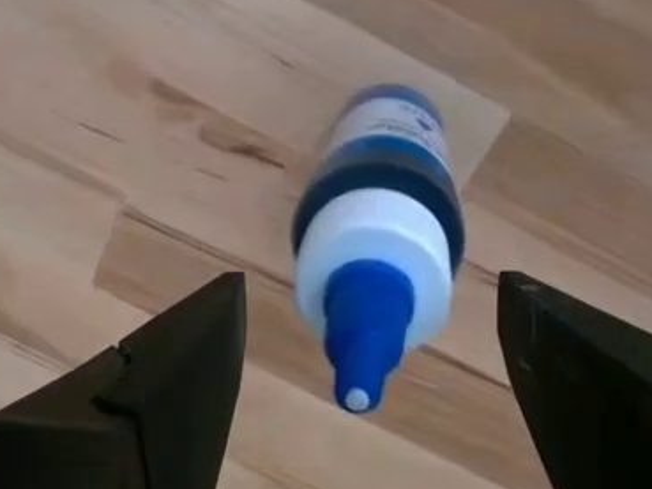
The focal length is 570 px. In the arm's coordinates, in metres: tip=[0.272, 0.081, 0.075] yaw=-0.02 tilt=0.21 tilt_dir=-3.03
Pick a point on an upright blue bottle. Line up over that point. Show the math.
Upright blue bottle: at (379, 237)
Going straight down, the gripper lands at: (380, 291)
Gap right in the image ≈ 0.001 m
Gap up in the image ≈ 0.017 m
Image right, in the arm's axes = (cos(yaw), sin(yaw)) = (cos(-0.02), sin(-0.02)) = (1.000, -0.020)
Image up, in the arm's axes = (-sin(yaw), cos(yaw)) = (0.020, 1.000)
Move = gap right * image right + gap up * image up = 0.001 * (1.000, -0.020) + 0.017 * (0.020, 1.000) = (0.001, 0.017) m
Target = tip + move = (0.272, 0.081) + (0.001, 0.017) = (0.273, 0.098) m
Length of the move = sqrt(0.001^2 + 0.017^2) = 0.017 m
Already lined up (within 0.02 m)? 0.017 < 0.02, so yes
